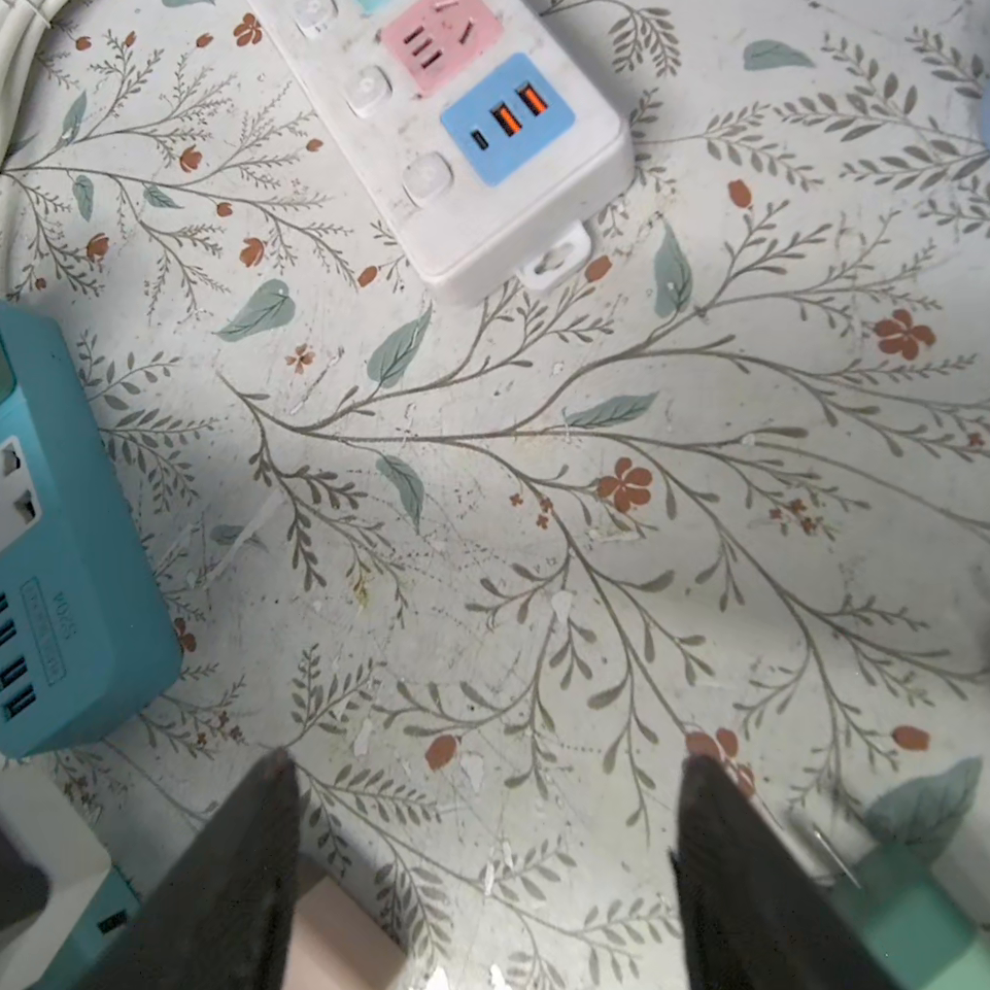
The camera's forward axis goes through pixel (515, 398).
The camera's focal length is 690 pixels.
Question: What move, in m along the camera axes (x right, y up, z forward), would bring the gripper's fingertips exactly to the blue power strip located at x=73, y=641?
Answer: (-0.130, -0.022, 0.126)

